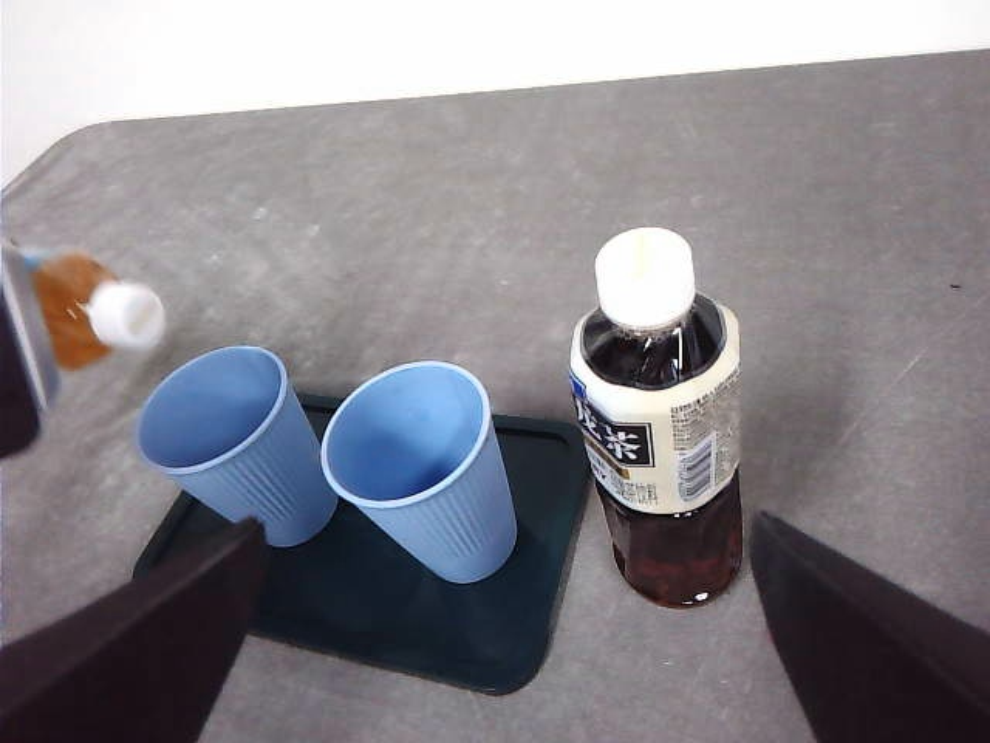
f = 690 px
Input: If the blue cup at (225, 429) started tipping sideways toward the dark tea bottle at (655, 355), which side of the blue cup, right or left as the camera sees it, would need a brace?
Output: right
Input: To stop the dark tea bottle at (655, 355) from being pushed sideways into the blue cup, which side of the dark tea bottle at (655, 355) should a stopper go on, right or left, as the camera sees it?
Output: left
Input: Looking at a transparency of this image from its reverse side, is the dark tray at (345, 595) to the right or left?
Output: right
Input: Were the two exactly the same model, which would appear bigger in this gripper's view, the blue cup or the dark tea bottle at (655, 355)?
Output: the dark tea bottle
